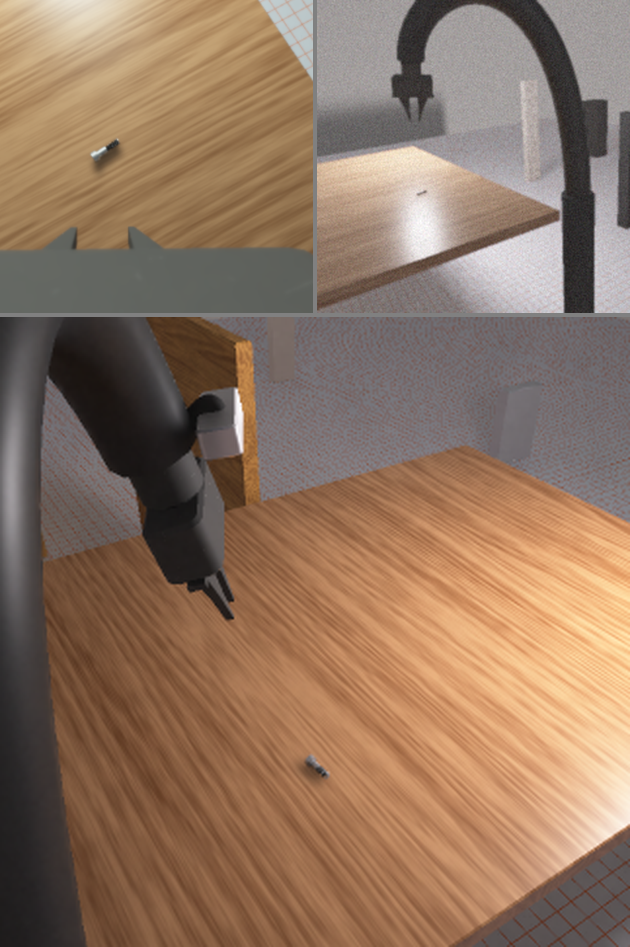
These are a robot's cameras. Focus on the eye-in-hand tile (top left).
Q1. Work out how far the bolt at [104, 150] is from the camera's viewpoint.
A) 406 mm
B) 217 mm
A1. A

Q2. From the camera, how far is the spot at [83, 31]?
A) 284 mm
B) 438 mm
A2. B

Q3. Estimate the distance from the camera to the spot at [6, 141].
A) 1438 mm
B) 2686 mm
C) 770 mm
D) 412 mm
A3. D

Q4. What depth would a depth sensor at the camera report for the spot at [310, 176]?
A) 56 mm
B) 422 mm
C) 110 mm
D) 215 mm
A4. B

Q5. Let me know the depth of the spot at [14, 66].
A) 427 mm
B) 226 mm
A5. A

